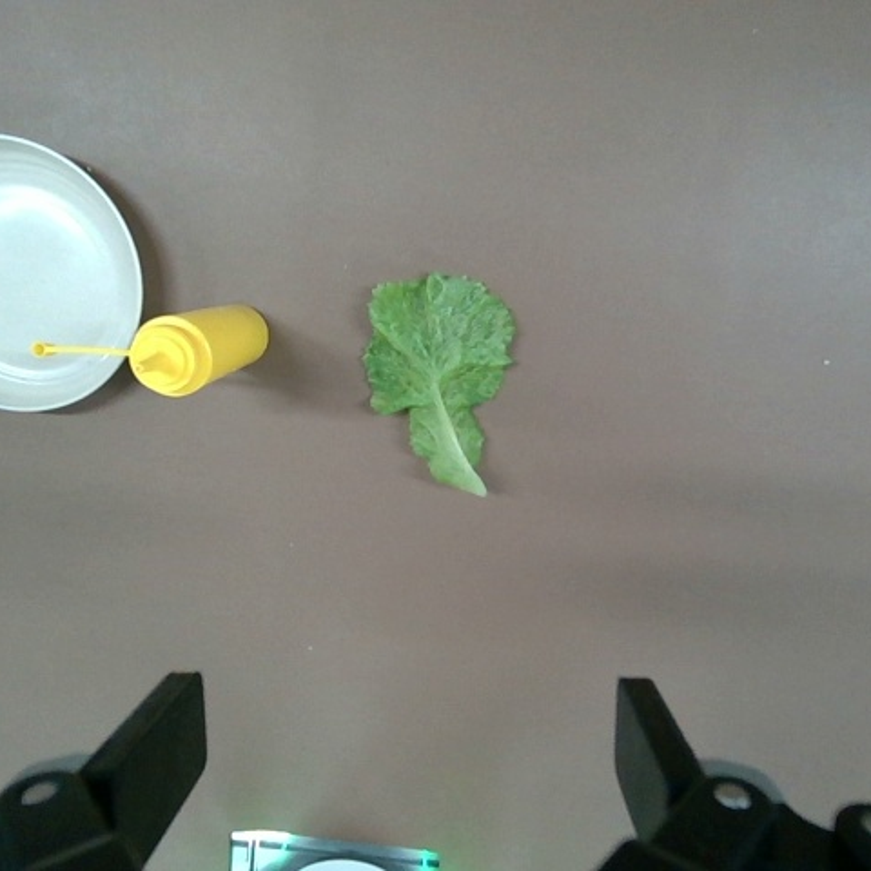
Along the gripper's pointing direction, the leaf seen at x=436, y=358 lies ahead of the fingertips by 0.380m.
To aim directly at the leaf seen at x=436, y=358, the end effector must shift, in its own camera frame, up.
